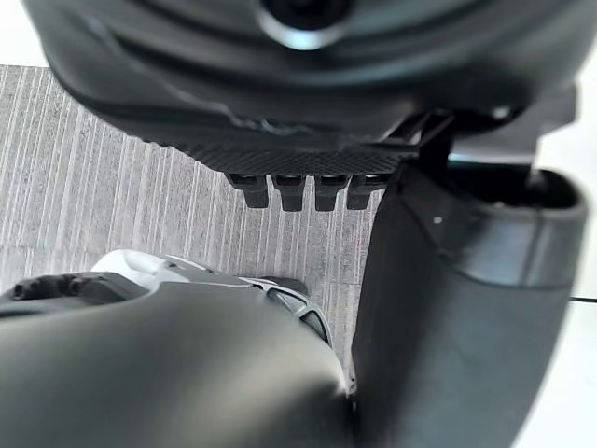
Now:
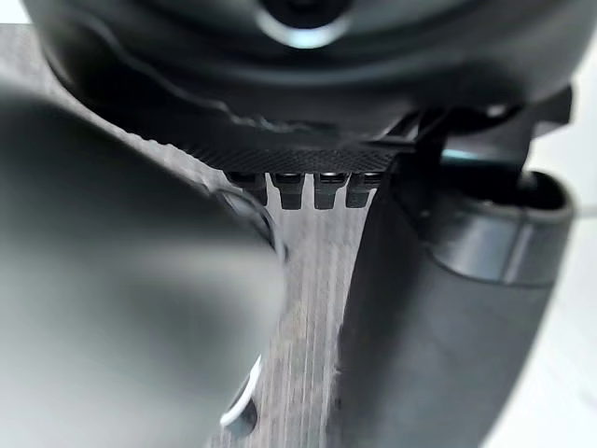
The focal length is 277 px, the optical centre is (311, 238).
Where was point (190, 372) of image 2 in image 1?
out of view
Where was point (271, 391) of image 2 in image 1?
hidden
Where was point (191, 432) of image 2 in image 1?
out of view
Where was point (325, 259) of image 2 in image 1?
[340, 296]
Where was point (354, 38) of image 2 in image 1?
on the gripper
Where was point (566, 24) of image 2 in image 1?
on the gripper
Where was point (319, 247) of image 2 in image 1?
[335, 284]
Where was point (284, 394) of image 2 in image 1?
hidden
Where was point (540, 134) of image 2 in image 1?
on the gripper
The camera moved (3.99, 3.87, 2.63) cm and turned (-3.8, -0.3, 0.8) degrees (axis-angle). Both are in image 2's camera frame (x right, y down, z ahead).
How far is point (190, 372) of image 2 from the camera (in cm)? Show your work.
Same point in image 1: out of view, so can't triangulate
Estimated depth ≈ 6.7 cm
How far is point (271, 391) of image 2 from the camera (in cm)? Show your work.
Same point in image 1: hidden, so can't triangulate
Estimated depth ≈ 58.7 cm
